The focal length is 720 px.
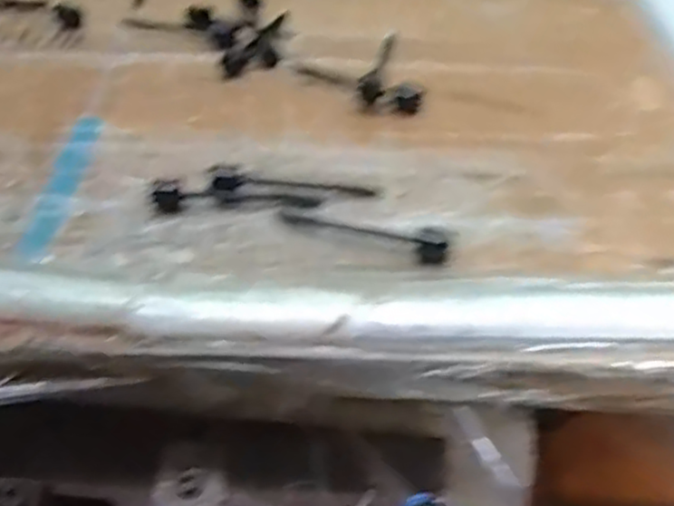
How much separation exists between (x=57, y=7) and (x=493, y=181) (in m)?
0.309

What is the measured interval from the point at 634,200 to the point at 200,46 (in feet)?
0.928

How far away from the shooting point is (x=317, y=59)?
0.451 metres

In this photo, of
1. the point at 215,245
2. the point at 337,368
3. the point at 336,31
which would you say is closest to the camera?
the point at 337,368

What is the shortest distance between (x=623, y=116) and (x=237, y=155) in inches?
8.86

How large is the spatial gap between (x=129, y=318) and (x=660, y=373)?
22.1 centimetres

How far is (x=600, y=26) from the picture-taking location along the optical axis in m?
0.497

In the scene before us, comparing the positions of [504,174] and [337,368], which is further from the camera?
[504,174]

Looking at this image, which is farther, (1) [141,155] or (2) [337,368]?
(1) [141,155]

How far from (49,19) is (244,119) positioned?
6.94 inches

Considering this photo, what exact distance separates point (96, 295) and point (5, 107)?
18.6 cm

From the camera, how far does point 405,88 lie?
41.4 cm

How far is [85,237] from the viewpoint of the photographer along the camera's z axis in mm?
346

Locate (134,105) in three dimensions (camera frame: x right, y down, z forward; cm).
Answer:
(-12.0, -8.7, 41.9)

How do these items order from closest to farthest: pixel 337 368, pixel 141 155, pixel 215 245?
1. pixel 337 368
2. pixel 215 245
3. pixel 141 155

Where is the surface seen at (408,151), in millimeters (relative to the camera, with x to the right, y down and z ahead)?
(39, -56, 397)

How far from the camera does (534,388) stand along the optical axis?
0.306 meters

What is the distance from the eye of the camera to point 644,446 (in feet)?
1.419

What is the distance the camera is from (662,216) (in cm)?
37.1

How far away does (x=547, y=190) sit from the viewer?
38.3cm

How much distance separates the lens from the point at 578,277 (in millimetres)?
336

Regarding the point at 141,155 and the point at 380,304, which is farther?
the point at 141,155

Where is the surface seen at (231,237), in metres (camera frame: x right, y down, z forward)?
(-0.052, -0.008, 0.353)
